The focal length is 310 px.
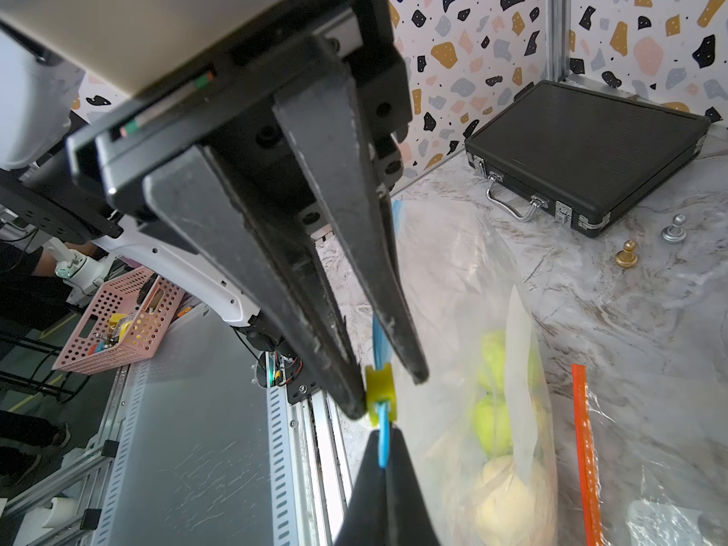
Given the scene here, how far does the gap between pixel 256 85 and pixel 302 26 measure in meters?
0.02

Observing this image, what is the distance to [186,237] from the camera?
78mm

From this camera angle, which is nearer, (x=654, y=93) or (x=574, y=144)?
(x=574, y=144)

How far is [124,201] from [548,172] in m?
0.53

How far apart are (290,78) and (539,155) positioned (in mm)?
529

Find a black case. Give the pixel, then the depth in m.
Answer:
(584, 143), 0.453 m

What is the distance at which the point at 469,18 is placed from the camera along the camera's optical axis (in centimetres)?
60.0

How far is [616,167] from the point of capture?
1.334ft

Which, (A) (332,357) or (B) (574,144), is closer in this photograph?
(A) (332,357)

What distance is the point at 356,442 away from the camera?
17.55 inches

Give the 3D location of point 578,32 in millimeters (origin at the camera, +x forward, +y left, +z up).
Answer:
(609, -454, 472)

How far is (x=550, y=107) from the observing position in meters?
0.53

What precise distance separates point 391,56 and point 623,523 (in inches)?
16.48

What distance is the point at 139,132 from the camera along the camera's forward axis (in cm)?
8.4

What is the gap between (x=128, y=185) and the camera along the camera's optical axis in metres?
0.08

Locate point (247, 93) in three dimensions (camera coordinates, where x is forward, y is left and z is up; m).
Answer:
(0.077, 0.028, 0.041)

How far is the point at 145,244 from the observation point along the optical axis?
358 millimetres

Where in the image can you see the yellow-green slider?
(379, 386)

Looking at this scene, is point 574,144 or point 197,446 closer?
point 574,144
